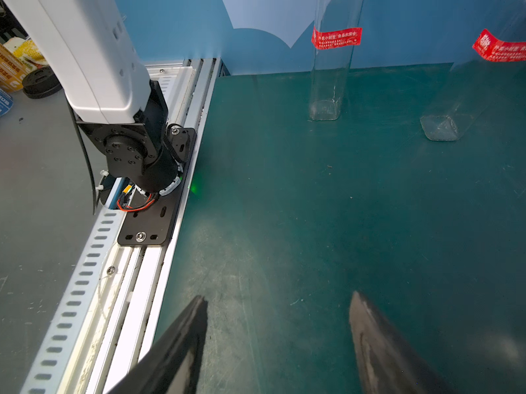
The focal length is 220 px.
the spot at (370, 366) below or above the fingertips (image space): below
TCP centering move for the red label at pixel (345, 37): right 3.6 inches, up 4.7 inches
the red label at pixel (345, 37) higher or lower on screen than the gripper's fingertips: higher
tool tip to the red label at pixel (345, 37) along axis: 11.0 inches
